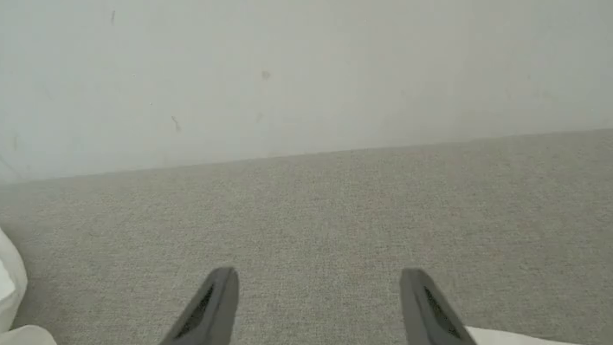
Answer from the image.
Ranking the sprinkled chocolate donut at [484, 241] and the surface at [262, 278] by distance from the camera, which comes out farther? No sprinkled chocolate donut in view, so I can't say.
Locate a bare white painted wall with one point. [287, 27]
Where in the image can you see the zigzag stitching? I'd need a view that shows the zigzag stitching, and this one doesn't.
